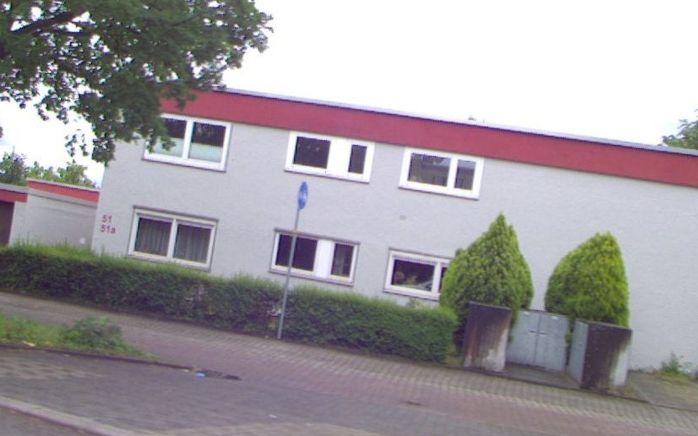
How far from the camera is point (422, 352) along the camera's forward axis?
16804mm

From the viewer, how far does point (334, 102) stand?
22.3 m

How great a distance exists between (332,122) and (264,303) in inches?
255

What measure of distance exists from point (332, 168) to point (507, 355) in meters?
7.75

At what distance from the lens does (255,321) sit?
17.6m

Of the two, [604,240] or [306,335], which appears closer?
[306,335]

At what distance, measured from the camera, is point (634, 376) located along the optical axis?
63.9ft

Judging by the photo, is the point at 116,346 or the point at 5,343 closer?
the point at 5,343

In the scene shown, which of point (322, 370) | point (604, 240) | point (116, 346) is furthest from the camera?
point (604, 240)

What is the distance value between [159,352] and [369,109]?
10774 mm

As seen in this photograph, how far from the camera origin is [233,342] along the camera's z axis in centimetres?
1618

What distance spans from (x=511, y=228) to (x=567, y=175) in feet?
9.96

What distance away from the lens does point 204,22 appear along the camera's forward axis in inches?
375

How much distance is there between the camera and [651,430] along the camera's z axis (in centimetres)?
1318

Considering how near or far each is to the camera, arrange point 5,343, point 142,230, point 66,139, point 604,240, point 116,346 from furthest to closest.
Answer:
point 142,230 > point 604,240 > point 66,139 > point 116,346 > point 5,343

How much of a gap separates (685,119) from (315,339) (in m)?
20.7

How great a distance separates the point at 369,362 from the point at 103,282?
630cm

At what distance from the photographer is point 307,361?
49.0 ft

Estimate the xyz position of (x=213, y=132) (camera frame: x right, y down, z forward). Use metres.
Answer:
(-4.56, -2.74, 27.51)

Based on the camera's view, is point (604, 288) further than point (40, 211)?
No

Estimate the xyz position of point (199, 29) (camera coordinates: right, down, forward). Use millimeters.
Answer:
(-1752, -2106, 9592)

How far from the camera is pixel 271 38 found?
11971 millimetres

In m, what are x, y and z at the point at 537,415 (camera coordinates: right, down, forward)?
(2.90, 2.93, 12.86)
